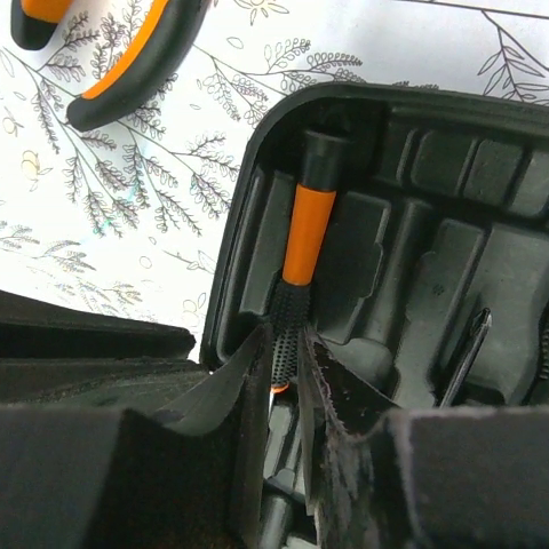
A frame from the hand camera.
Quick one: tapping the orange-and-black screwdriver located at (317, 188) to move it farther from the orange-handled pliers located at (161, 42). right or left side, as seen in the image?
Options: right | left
left
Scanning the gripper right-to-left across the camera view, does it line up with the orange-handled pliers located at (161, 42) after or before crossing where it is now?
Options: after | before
after
